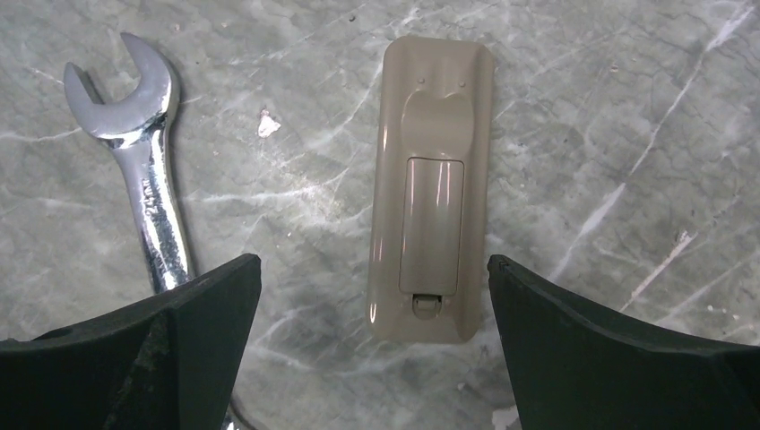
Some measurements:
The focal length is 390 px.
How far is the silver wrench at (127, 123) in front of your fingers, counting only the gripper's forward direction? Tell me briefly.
About 5.9 centimetres along the axis.
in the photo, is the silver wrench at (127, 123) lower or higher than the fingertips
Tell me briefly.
In the photo, the silver wrench at (127, 123) appears higher than the fingertips.
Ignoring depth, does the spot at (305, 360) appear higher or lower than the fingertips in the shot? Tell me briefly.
In the shot, the spot at (305, 360) appears lower than the fingertips.
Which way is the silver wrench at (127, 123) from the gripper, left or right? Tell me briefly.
From what I can see, left.
